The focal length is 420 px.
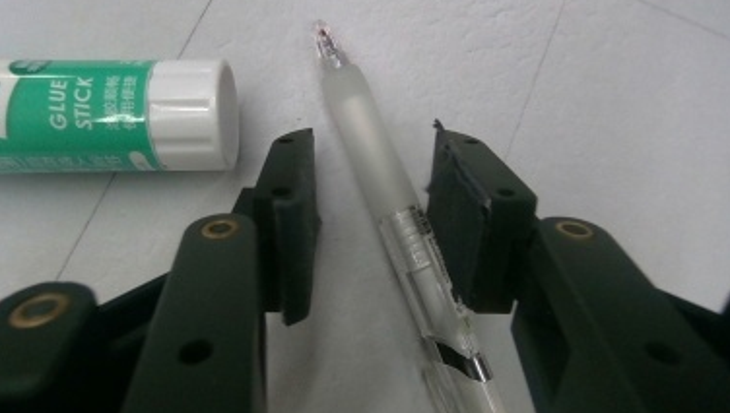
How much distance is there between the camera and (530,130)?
11.9cm

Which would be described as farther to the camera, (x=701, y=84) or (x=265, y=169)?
(x=701, y=84)

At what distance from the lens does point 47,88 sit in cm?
8.2

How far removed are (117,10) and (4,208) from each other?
0.059 meters

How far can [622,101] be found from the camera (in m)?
0.123

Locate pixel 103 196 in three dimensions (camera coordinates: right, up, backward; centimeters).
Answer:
(-6.7, 0.3, -10.4)

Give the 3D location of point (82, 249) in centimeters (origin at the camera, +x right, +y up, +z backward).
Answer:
(-7.1, -1.1, -10.1)

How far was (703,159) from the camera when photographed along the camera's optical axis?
0.404 feet

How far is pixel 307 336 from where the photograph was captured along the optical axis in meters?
0.104

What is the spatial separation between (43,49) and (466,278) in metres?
0.121

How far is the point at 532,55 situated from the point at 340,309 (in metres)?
0.090

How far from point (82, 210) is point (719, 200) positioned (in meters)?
0.172

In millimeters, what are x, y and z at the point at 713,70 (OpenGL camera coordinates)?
(103, 40, -128)

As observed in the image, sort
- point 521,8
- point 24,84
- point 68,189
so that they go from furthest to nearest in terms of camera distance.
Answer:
1. point 521,8
2. point 68,189
3. point 24,84

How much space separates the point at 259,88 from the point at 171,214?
4.0cm

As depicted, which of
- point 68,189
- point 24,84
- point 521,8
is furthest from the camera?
point 521,8

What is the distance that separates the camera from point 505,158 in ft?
0.383

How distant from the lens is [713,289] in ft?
0.385

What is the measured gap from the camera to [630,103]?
0.405 feet

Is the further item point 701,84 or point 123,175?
point 701,84

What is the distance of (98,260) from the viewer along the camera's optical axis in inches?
3.99

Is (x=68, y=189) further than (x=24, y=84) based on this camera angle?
Yes

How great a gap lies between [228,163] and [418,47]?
6.3cm
